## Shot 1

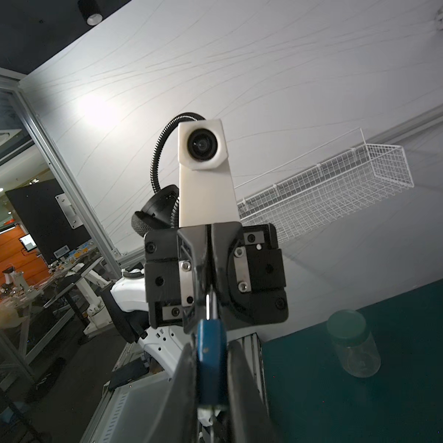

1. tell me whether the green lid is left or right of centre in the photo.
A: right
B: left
A
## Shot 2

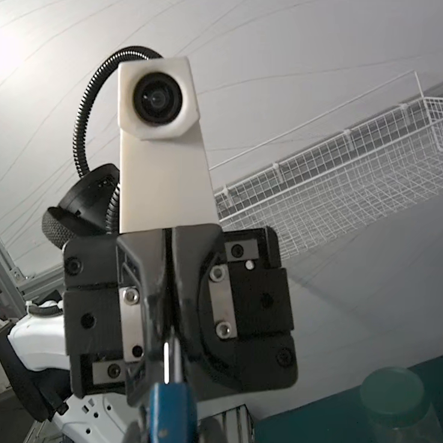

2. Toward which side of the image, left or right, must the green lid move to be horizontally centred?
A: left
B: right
A
